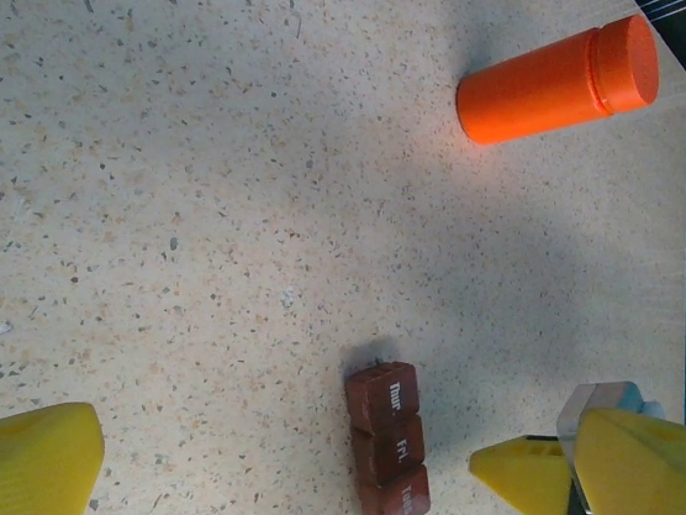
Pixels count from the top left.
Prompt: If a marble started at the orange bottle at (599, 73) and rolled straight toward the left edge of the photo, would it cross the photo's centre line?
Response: yes

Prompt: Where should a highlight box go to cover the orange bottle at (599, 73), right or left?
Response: right

